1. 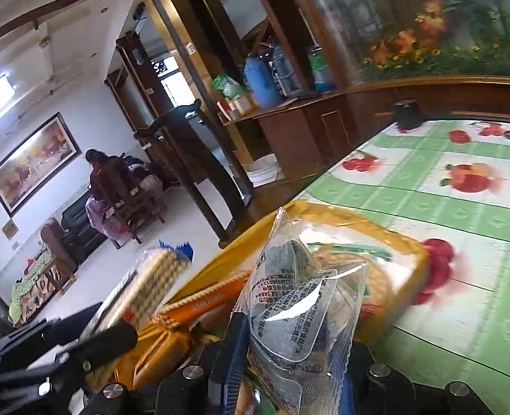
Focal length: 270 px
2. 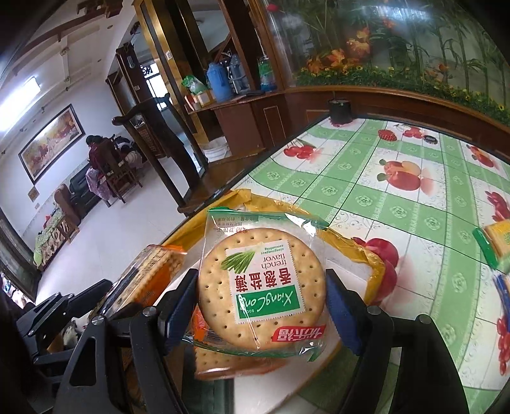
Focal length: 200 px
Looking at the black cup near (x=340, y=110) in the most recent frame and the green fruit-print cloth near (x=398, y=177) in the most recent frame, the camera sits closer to the green fruit-print cloth.
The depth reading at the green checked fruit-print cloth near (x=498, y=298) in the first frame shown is 14.3 cm.
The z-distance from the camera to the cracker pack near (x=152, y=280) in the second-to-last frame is 15.6 cm.
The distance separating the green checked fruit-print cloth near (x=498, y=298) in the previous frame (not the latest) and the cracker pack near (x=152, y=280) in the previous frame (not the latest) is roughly 25.9 cm.
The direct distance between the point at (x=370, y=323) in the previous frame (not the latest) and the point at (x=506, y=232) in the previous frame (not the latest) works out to 18.7 cm.
